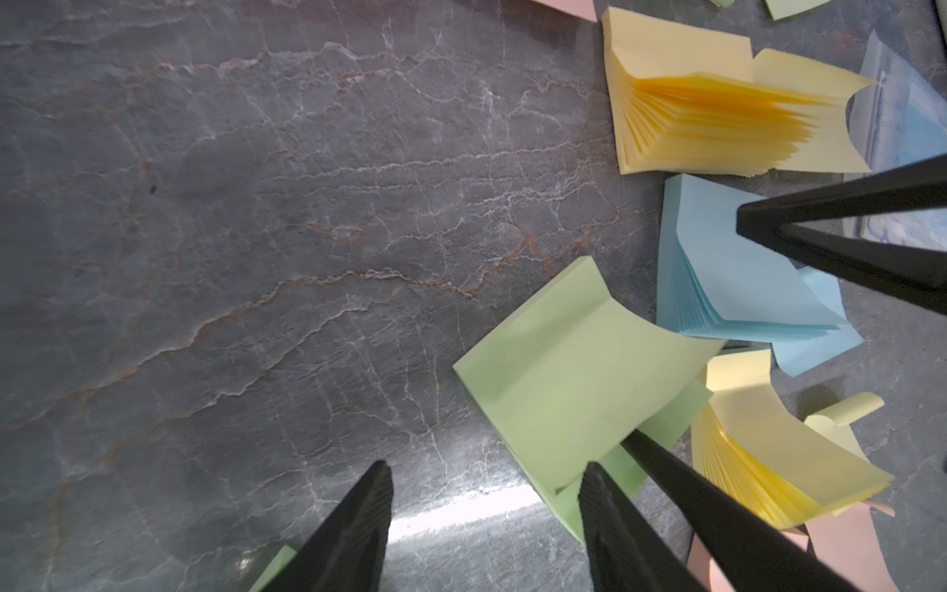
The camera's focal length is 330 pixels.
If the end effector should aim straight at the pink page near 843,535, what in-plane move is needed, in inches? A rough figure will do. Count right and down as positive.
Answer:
(9, 5)
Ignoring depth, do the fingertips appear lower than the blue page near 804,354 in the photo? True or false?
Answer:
True.
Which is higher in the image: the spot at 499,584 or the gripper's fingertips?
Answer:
The gripper's fingertips.
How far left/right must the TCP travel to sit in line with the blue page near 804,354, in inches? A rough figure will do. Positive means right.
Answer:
8
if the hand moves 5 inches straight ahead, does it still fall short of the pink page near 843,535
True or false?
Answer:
False.
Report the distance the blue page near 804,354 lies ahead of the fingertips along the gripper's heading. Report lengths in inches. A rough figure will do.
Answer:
4
